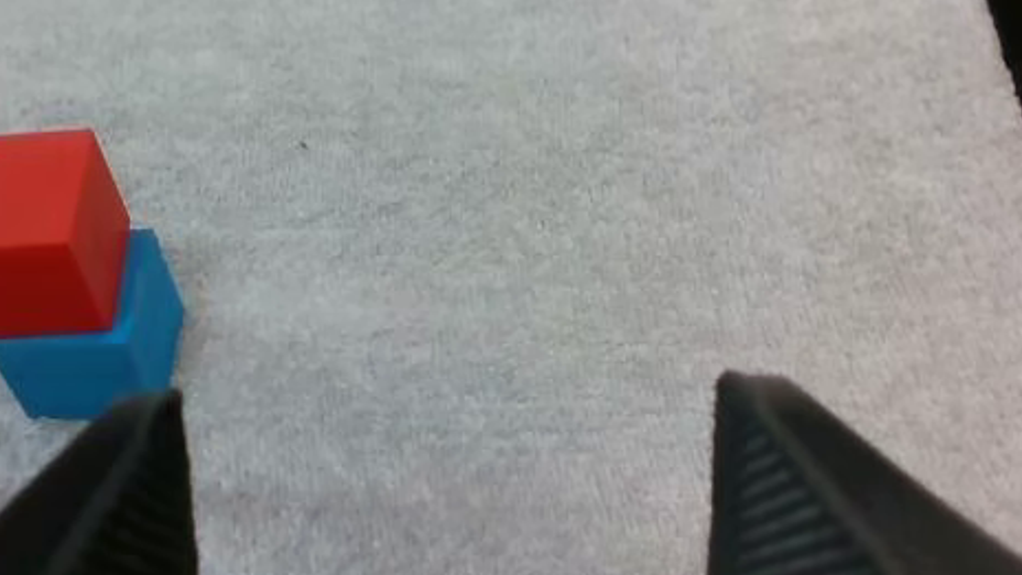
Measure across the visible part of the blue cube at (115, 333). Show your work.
Physical size ≈ 5.2 cm
Opposite edges: (22, 406), (175, 288)
Size in pixels = √((175 − 22)² + (406 − 288)²) = 193 px
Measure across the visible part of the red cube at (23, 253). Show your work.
Physical size ≈ 5.0 cm
Opposite edges: (16, 134), (29, 334)
Size in pixels = √((29 − 16)² + (334 − 134)²) = 200 px
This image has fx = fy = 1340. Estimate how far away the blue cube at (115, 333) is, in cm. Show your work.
Distance from the camera = focal length × physical size ÷ size in pixels = 1340 × 5.2 ÷ 193 = 36.1 cm
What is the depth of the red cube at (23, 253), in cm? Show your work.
Distance from the camera = focal length × physical size ÷ size in pixels = 1340 × 5.0 ÷ 200 = 33.5 cm
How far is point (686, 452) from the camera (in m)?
0.346
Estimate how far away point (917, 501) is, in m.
0.097
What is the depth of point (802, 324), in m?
0.368
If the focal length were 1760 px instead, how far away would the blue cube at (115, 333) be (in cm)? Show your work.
Distance from the camera = focal length × physical size ÷ size in pixels = 1760 × 5.2 ÷ 193 = 47.4 cm
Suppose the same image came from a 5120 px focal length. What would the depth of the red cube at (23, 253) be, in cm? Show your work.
Distance from the camera = focal length × physical size ÷ size in pixels = 5120 × 5.0 ÷ 200 = 128.0 cm
